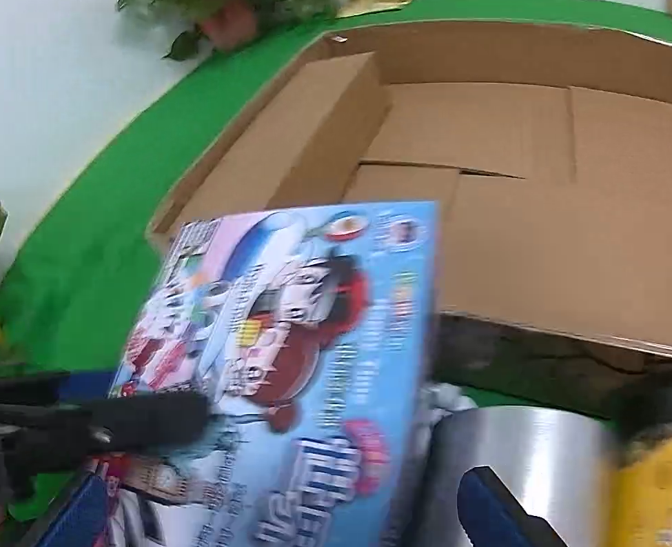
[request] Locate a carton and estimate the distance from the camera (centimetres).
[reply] column 589, row 179, 31.6 centimeters
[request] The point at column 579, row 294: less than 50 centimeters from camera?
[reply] yes
